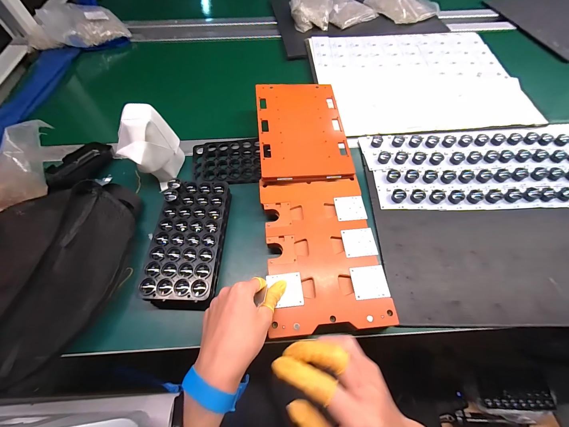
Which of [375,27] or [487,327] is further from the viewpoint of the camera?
[375,27]

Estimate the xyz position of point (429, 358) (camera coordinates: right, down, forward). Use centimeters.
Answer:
(42.1, 42.1, 72.6)

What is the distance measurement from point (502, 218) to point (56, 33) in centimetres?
109.8

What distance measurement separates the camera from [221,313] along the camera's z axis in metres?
0.285

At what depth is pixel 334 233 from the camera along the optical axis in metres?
0.385

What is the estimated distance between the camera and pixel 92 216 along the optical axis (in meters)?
0.388

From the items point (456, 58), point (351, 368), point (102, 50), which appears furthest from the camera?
point (102, 50)

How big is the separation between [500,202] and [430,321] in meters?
0.256

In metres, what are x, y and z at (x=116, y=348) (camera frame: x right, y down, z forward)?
(-0.234, 0.188, 0.348)

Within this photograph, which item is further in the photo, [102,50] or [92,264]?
[102,50]

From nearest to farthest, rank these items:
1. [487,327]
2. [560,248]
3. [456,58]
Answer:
[487,327] < [560,248] < [456,58]

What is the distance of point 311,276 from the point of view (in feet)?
1.162

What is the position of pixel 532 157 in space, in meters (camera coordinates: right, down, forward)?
(0.474, -0.107, 0.479)

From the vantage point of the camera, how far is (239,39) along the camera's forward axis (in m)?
0.707

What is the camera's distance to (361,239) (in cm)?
37.9

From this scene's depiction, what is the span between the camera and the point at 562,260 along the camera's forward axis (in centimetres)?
38.5

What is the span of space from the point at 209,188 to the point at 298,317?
0.246 m

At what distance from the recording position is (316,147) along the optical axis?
447 mm

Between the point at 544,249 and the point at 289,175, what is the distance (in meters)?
0.424

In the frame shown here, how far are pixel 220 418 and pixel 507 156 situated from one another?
2.034 feet

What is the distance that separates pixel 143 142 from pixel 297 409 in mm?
399

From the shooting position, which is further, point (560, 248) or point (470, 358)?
point (470, 358)

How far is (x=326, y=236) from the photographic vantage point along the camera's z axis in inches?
15.12
